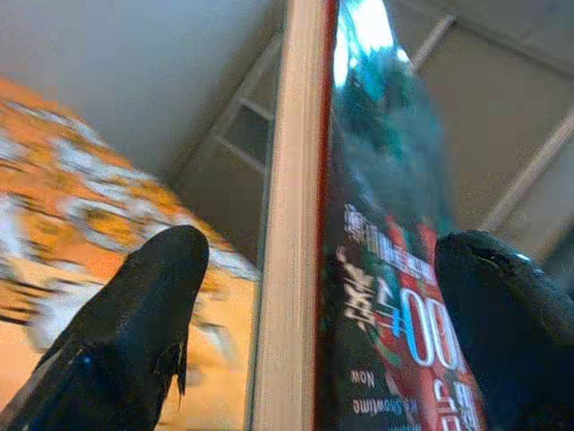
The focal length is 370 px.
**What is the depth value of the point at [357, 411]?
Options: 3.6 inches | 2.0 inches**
3.6 inches

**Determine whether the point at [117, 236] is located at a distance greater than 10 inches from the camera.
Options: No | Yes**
Yes

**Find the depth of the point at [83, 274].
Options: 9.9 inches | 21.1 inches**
21.1 inches

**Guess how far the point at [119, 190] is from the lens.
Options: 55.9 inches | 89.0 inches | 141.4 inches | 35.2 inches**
35.2 inches

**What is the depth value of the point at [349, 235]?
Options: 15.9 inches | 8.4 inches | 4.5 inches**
4.5 inches

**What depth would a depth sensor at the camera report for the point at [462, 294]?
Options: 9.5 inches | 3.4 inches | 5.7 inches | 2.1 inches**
3.4 inches

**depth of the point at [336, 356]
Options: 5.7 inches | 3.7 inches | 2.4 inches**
3.7 inches

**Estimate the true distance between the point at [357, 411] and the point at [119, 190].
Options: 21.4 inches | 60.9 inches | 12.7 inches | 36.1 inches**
36.1 inches

